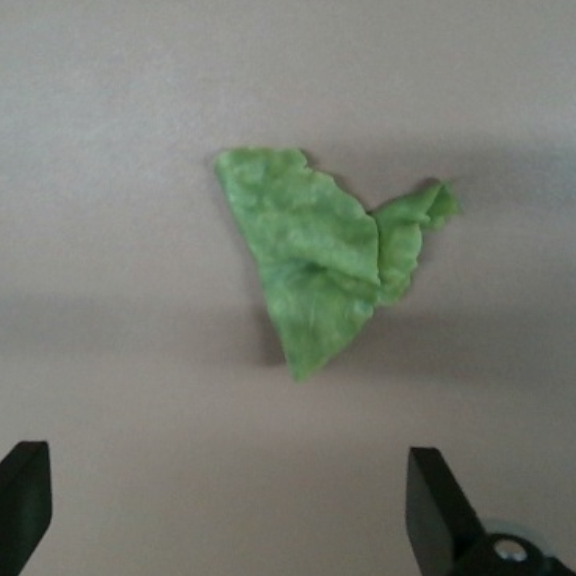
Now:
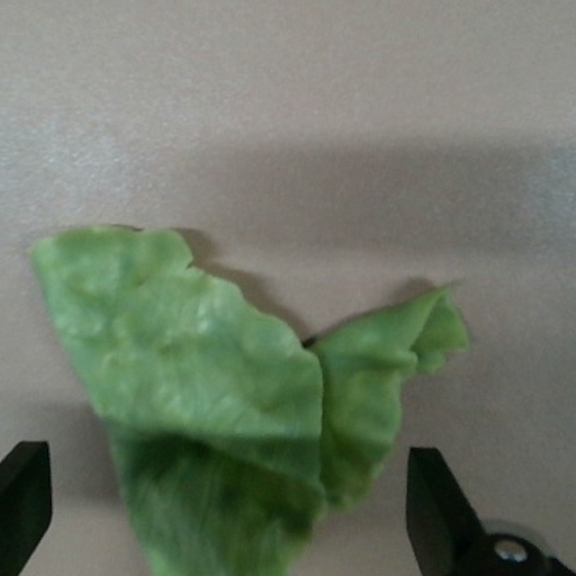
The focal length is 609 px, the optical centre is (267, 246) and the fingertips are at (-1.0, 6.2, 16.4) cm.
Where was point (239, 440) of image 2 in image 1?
[334, 259]
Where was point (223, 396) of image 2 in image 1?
[325, 235]
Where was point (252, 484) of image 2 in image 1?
[341, 283]
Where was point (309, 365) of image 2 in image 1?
[370, 223]
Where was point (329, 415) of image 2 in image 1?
[382, 247]
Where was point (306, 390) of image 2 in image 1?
[368, 234]
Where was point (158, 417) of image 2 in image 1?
[290, 248]
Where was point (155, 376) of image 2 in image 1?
[288, 226]
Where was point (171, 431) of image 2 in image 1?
[296, 256]
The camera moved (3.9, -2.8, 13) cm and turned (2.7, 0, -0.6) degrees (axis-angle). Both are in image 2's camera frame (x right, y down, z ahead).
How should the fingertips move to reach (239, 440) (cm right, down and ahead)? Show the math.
Same point in image 1: (334, 259)
Lens distortion: small
Corrected for the turn = (334, 259) rotated by (-2.7, 0, 0.6) degrees = (334, 288)
Disparity in y = 288 - 440 = -152 px
Pixels from centre = 288 - 246 = 42 px
Depth = (focal length * move down - pixels from centre * move ahead) / disparity = (609 * (-2.8) - 42 * 13) / (-152) = (-1705.2 - 546) / (-152) = -2251.2 / (-152) = 14.8 cm
Right of the camera = (x - centre x) * depth / focal length = (239 - 267) * 14.8 / 609 = -0.7 cm
Down from the camera = (y - centre y) * depth / focal length = (440 - 246) * 14.8 / 609 = 4.7 cm
From the fingertips = (right, down, depth) - fingertips = (-0.7, 4.7, 14.8) - (-1.0, 6.2, 16.4) = (0.3, -1.5, -1.6) cm
Between the fingers? maybe
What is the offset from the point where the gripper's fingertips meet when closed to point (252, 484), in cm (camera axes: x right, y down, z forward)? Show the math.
Same point in image 1: (341, 283)
Lens distortion: small
Corrected for the turn = (341, 283) rotated by (-2.7, 0, 0.6) degrees = (341, 313)
Disparity in y = 313 - 484 = -171 px
Pixels from centre = 313 - 246 = 67 px
Depth = (focal length * move down - pixels from centre * move ahead) / disparity = (609 * (-2.8) - 67 * 13) / (-171) = (-1705.2 - 871) / (-171) = -2576.2 / (-171) = 15.1 cm
Right of the camera = (x - centre x) * depth / focal length = (252 - 267) * 15.1 / 609 = -0.4 cm
Down from the camera = (y - centre y) * depth / focal length = (484 - 246) * 15.1 / 609 = 5.9 cm
From the fingertips = (right, down, depth) - fingertips = (-0.4, 5.9, 15.1) - (-1.0, 6.2, 16.4) = (0.6, -0.3, -1.3) cm
Between the fingers? yes
